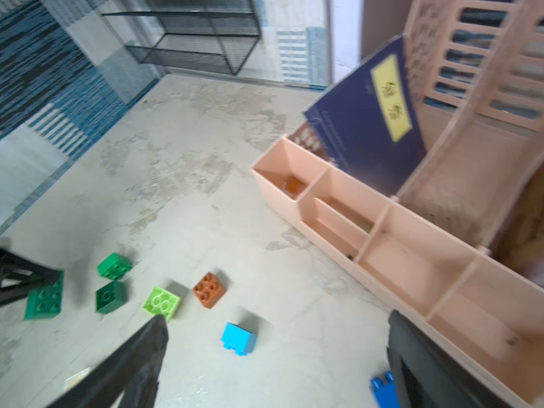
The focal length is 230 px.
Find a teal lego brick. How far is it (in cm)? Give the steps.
Location: (110, 295)
Endpoints: (103, 286), (116, 309)
Size in pixels = sqrt((116 - 103)^2 + (309 - 286)^2) = 26 px
Physical size: about 4.0 cm
Depth = focal length * physical size / size in pixels = 230 * 4.0 / 26 = 35.4 cm
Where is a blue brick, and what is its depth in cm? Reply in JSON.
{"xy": [239, 340], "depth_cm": 25.9}
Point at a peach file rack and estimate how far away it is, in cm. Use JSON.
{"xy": [529, 344], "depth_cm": 21.7}
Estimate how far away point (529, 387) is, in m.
0.19
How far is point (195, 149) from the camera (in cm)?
49.4
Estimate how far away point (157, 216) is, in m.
0.42
